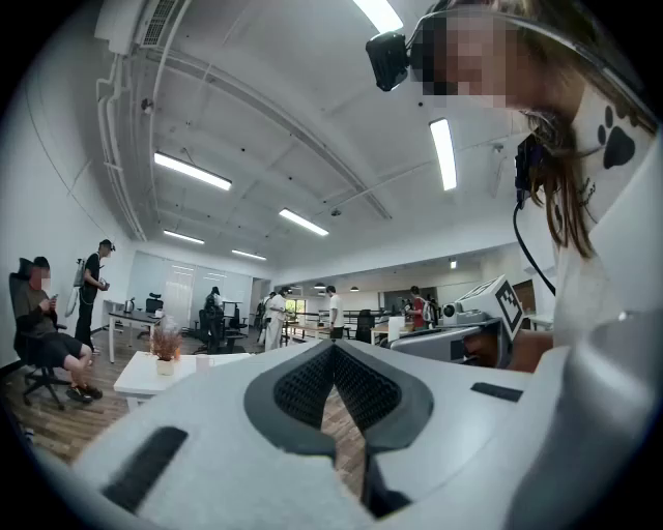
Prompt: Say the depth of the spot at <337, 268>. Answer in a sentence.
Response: The spot at <337, 268> is at a depth of 15.4 ft.

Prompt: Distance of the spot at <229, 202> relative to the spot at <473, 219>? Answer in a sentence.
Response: The spot at <473, 219> and the spot at <229, 202> sit about 19.3 ft from each other.

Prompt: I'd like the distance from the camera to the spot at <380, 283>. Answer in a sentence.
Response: The image puts the spot at <380, 283> at a depth of 19.1 ft.

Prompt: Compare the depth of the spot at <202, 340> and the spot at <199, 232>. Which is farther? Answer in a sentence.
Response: Of the pair the spot at <202, 340> and the spot at <199, 232>, the one farther out is the spot at <199, 232>.

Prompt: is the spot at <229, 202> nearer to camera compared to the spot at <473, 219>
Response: no

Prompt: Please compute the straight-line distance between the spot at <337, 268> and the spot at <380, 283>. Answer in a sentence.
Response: The distance separating the spot at <337, 268> and the spot at <380, 283> is roughly 7.0 ft.

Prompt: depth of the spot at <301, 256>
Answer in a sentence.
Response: The depth of the spot at <301, 256> is 19.1 ft.

